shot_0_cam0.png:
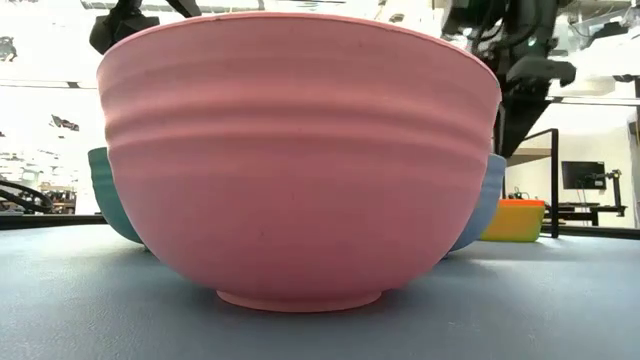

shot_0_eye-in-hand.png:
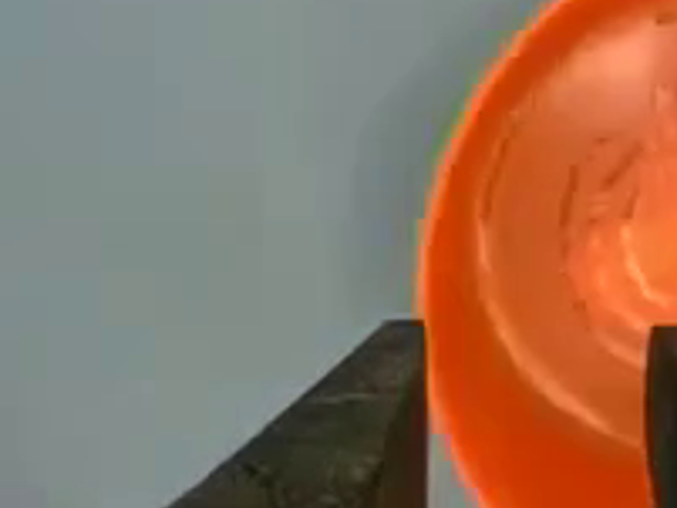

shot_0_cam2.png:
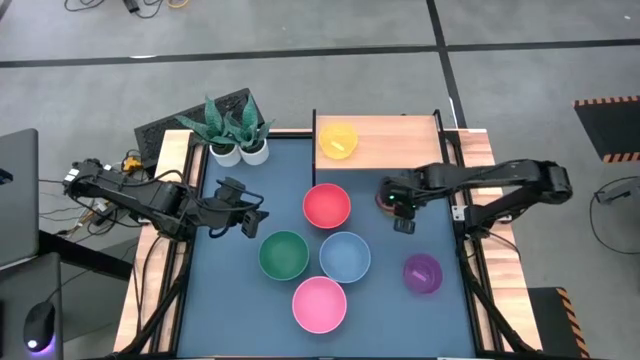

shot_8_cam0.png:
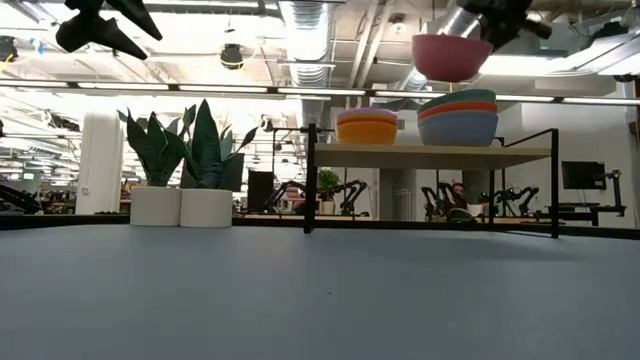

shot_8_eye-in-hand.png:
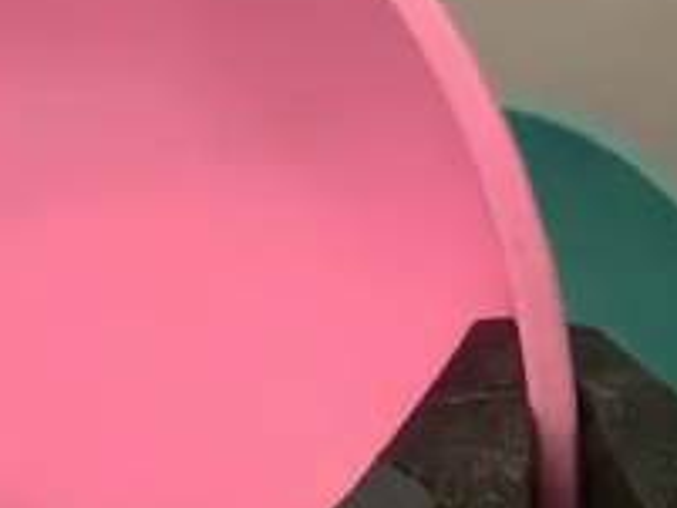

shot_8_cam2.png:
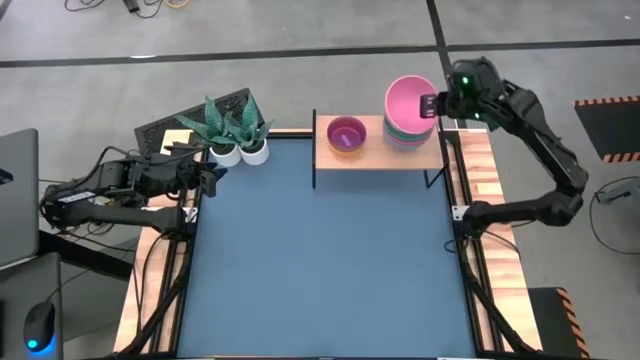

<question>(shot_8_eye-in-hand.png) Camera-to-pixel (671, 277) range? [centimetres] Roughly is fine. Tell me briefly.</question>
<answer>The distance between the lens and pixel (671, 277) is 21 cm.</answer>
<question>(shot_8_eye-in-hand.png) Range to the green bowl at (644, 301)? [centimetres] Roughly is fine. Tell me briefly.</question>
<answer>Along the camera's viewing axis, the green bowl at (644, 301) is 22 cm out.</answer>
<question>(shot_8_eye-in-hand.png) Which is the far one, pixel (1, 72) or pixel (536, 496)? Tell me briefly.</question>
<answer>Between pixel (1, 72) and pixel (536, 496), the greater distance from the camera belongs to pixel (1, 72).</answer>
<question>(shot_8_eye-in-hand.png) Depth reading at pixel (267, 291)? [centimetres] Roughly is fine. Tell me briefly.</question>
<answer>Looking through the camera, pixel (267, 291) is about 14 cm away.</answer>
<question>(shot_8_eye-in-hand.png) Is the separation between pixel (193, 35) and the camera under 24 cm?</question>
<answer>Yes.</answer>
